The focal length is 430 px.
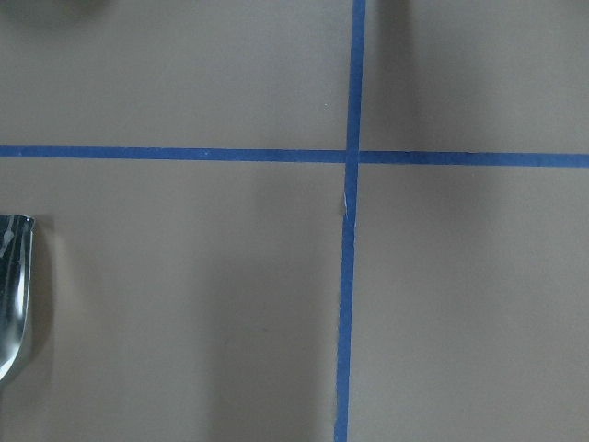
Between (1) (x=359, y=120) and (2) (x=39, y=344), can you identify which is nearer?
(1) (x=359, y=120)

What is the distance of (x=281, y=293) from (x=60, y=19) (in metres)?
0.308

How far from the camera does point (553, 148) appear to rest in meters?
0.315

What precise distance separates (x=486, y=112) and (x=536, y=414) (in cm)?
22.5

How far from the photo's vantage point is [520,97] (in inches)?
12.60

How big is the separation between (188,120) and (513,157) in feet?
0.844

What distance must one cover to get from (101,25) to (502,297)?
1.300 ft

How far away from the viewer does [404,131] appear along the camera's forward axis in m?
0.330

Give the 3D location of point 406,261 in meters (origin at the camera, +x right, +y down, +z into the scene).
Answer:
(0.084, 0.032, 0.324)

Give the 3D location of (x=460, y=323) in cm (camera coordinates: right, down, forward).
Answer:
(12.3, 7.7, 31.7)

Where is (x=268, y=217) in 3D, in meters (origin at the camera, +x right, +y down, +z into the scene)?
(-0.022, -0.001, 0.340)

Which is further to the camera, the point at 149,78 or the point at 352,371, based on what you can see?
the point at 149,78

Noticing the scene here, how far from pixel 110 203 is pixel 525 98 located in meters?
0.339

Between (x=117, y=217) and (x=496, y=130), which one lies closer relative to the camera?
(x=496, y=130)

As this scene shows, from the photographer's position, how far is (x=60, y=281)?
14.20 inches

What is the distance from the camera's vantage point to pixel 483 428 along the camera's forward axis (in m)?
0.310

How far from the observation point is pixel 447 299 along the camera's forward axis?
31.9 centimetres

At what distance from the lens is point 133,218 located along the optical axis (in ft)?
1.164

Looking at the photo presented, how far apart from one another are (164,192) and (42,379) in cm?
18.9

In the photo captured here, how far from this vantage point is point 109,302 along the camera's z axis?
35.3 cm

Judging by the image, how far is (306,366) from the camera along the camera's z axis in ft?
1.080
